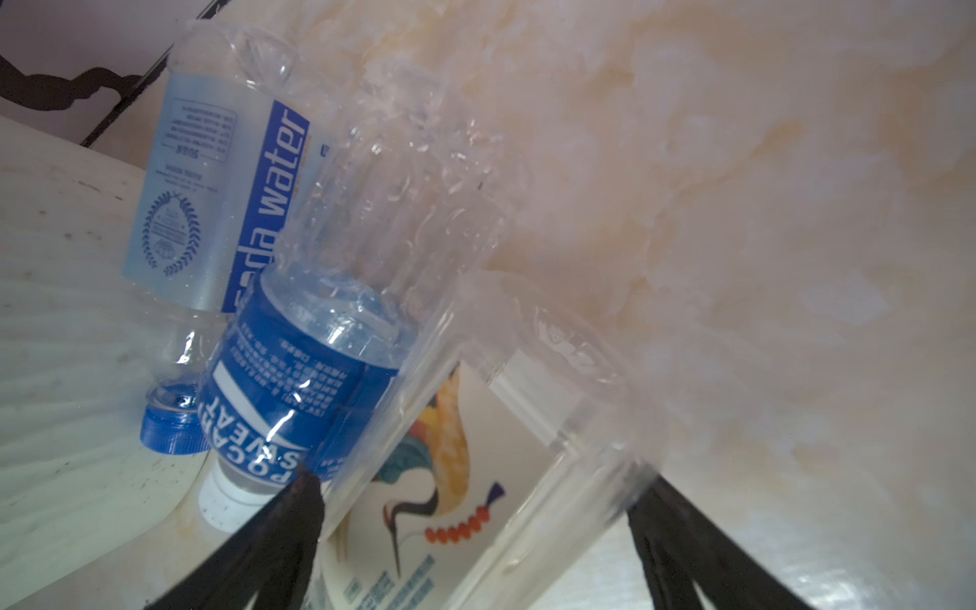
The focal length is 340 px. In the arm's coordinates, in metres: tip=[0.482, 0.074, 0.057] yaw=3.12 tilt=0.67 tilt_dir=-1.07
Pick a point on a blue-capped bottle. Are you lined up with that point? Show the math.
Blue-capped bottle: at (242, 143)
Spot straight below the gripper: (470, 485)
Offset right in the image ≈ -0.080 m
Offset up in the image ≈ 0.101 m
Image right, in the arm's axes = (cos(yaw), sin(yaw)) = (cos(3.12), sin(3.12)) = (-1.000, 0.022)
Image up, in the arm's axes = (-sin(yaw), cos(yaw)) = (-0.022, -1.000)
Move = offset right × image right + offset up × image up = -0.080 × (-1.000, 0.022) + 0.101 × (-0.022, -1.000) = (0.078, -0.103) m
Target = tip + move = (0.482, 0.074) + (0.078, -0.103) = (0.560, -0.029) m
Length of the move = √(0.078² + (-0.103)²) = 0.129 m
Lined up (within 0.02 m)? 0.129 ≥ 0.02, so no
